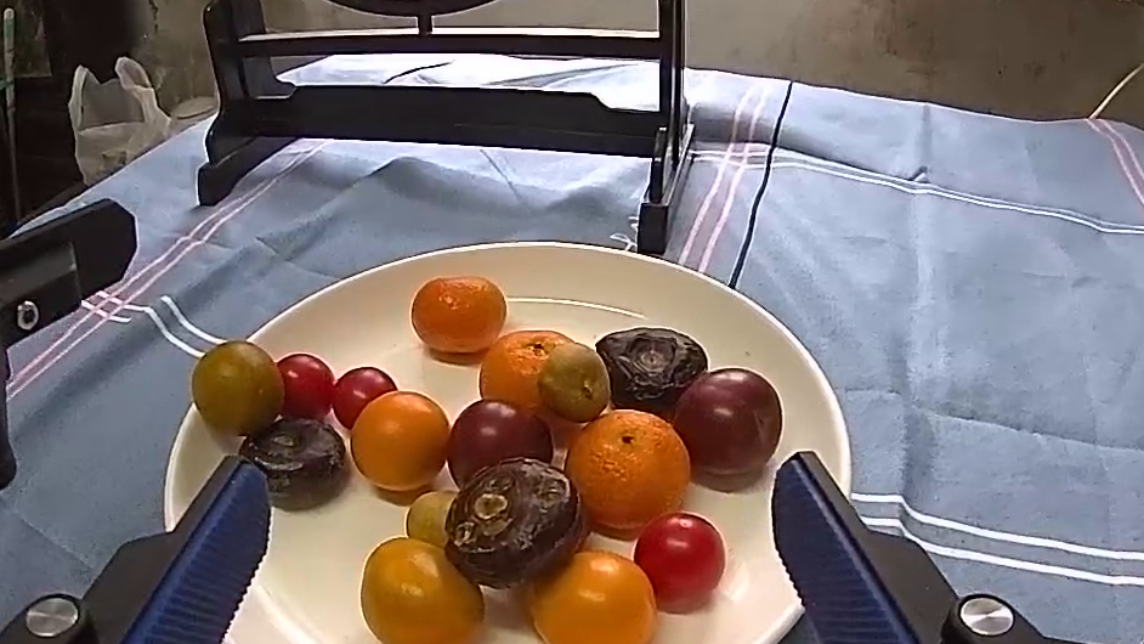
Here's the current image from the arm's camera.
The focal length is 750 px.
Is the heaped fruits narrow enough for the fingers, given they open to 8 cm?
yep
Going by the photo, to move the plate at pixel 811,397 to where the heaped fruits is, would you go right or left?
left
